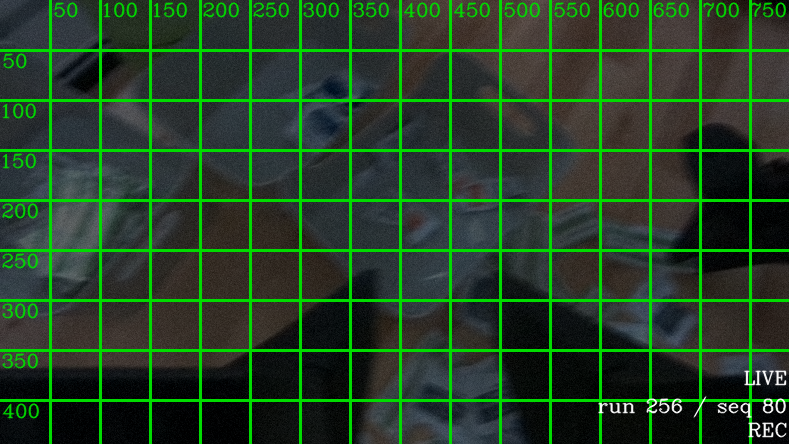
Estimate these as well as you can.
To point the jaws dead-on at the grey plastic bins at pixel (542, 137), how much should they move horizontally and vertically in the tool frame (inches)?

Right by 4.2 inches / up by 0.5 inches

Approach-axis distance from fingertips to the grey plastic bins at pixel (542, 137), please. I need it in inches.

About 9.0 inches

